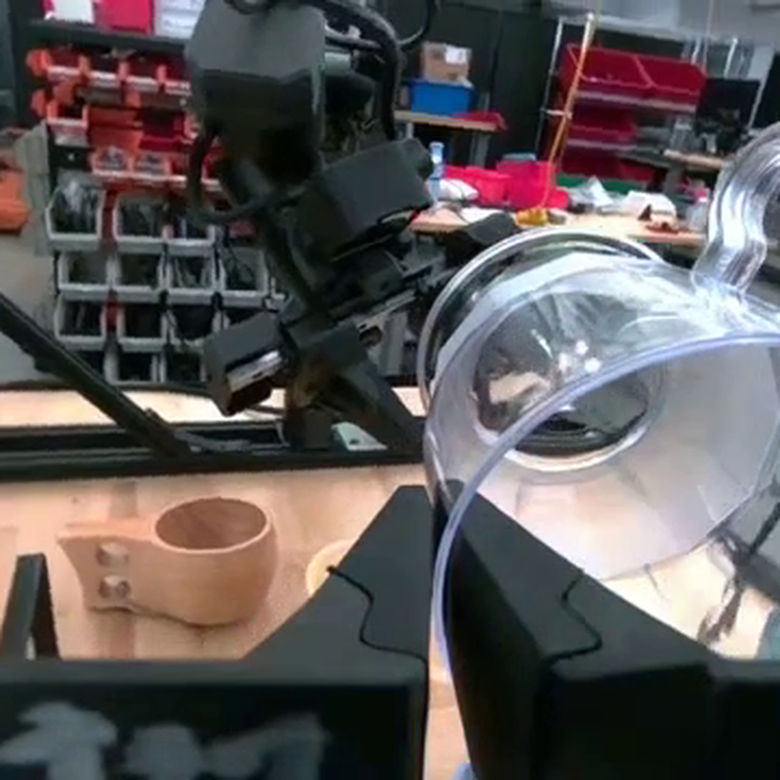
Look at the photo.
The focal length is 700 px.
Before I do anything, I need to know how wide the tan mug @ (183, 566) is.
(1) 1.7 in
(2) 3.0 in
2
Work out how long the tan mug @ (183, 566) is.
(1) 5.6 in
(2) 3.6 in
1
